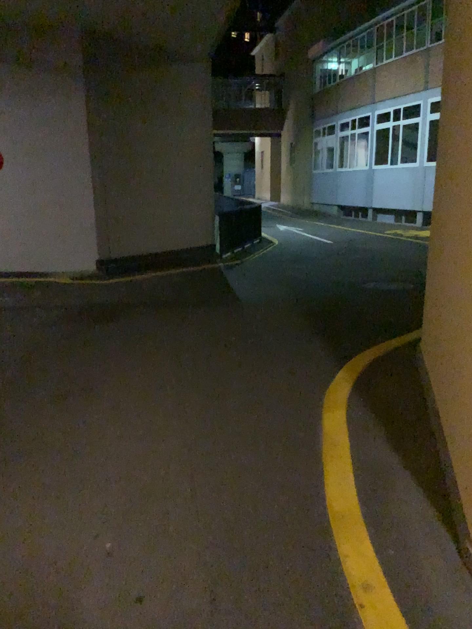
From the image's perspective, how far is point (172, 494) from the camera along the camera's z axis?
8.36 feet

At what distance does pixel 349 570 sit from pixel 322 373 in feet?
7.04

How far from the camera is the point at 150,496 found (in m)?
2.53

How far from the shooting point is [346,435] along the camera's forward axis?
10.2 ft

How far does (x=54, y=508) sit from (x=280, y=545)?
1061mm

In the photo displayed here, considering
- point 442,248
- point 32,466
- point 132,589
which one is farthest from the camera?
point 442,248

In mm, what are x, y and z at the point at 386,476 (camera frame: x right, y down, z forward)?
(768, 861, 2652)

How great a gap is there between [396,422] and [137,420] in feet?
5.33

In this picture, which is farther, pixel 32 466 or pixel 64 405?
pixel 64 405

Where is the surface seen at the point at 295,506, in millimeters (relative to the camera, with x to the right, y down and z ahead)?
(281, 931, 2443)

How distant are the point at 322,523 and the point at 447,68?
270 cm

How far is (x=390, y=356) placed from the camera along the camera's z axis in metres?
4.49

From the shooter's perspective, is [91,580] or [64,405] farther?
[64,405]

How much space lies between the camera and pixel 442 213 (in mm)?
3475

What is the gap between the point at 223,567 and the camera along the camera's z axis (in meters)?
2.07

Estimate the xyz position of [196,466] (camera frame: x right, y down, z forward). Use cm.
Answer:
(-21, 85, 279)

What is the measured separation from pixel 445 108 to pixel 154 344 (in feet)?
10.0

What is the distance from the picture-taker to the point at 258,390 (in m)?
3.80

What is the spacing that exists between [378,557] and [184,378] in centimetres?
222

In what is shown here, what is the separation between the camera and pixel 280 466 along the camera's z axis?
2787 mm

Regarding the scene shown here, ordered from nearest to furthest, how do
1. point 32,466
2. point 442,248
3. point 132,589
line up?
1. point 132,589
2. point 32,466
3. point 442,248

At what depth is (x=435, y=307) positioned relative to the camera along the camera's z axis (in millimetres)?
3566

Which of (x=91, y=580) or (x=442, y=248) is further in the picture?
(x=442, y=248)
